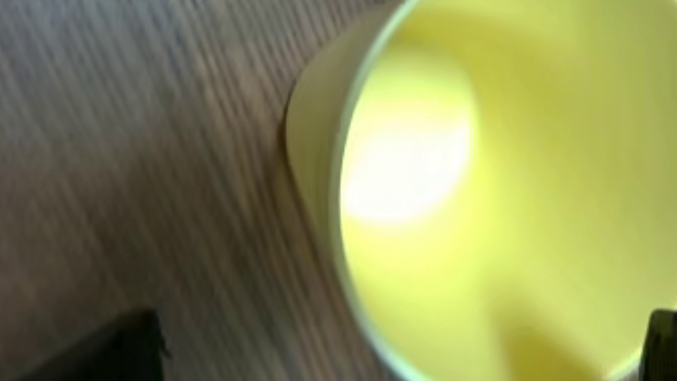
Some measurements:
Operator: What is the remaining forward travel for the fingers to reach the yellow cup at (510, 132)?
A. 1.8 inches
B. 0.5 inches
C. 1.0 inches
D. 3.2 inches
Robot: D
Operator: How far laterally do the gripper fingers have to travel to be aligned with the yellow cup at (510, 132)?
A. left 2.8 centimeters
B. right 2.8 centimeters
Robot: B
